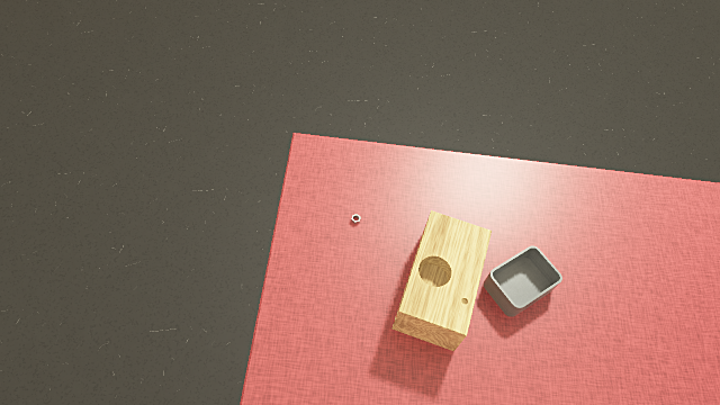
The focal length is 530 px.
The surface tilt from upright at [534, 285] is 90°.
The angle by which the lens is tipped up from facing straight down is 32°.
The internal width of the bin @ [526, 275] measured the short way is 4 centimetres.
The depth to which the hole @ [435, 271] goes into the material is 2 centimetres.
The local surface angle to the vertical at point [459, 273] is 90°.
